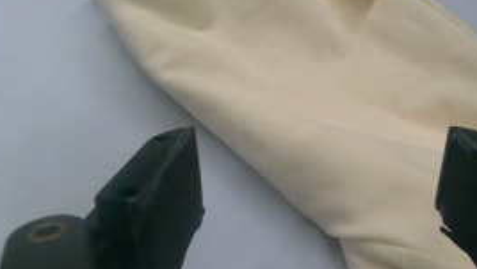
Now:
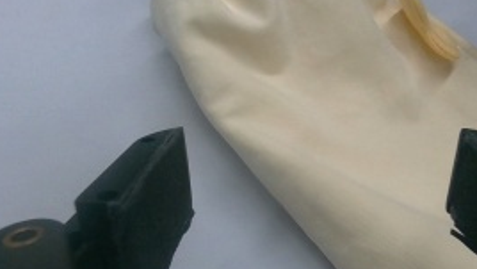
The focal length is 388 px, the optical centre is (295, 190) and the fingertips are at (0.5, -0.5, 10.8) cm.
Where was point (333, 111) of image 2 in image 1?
[262, 55]
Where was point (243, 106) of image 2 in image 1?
[177, 59]
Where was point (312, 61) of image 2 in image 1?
[237, 12]
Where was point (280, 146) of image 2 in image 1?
[215, 90]
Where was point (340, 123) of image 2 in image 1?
[269, 65]
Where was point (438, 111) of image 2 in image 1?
[364, 42]
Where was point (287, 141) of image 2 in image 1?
[221, 86]
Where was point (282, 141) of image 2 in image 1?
[216, 86]
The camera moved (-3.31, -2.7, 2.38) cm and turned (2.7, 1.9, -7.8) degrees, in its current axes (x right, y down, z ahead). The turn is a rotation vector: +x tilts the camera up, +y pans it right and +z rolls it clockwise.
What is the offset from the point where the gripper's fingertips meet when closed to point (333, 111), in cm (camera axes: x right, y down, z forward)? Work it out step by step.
In image 1: (262, 55)
Lens distortion: small
With the camera's turn undone = (262, 55) rotated by (-2.7, -1.9, 7.8) degrees = (267, 71)
Parallax in x = 267 - 333 = -66 px
Pixels from centre = 267 - 295 = -28 px
Depth = (focal length × move right - pixels from centre × move ahead) / parallax = (388 × (-3.31) - (-28) × 2.38) / (-66) = (-1284.28 - (-66.64)) / (-66) = -1217.64 / (-66) = 18.4 cm
Right of the camera = (x - centre x) × depth / focal length = (333 - 295) × 18.4 / 388 = 1.8 cm
Down from the camera = (y - centre y) × depth / focal length = (111 - 190) × 18.4 / 388 = -3.7 cm
From the fingertips = (right, down, depth) - fingertips = (1.8, -3.7, 18.4) - (0.5, -0.5, 10.8) = (1.3, -3.2, 7.6) cm
If I closed now, would that point be between the fingertips? no
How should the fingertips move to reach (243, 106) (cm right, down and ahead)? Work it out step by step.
In image 1: (177, 59)
Lens distortion: small
With the camera's turn undone = (177, 59) rotated by (-2.7, -1.9, 7.8) degrees = (182, 62)
Parallax in x = 182 - 243 = -61 px
Pixels from centre = 182 - 295 = -113 px
Depth = (focal length × move right - pixels from centre × move ahead) / parallax = (388 × (-3.31) - (-113) × 2.38) / (-61) = (-1284.28 - (-268.94)) / (-61) = -1015.34 / (-61) = 16.6 cm
Right of the camera = (x - centre x) × depth / focal length = (243 - 295) × 16.6 / 388 = -2.2 cm
Down from the camera = (y - centre y) × depth / focal length = (106 - 190) × 16.6 / 388 = -3.6 cm
From the fingertips = (right, down, depth) - fingertips = (-2.2, -3.6, 16.6) - (0.5, -0.5, 10.8) = (-2.7, -3.1, 5.8) cm
If I closed now, would that point be between the fingertips? no
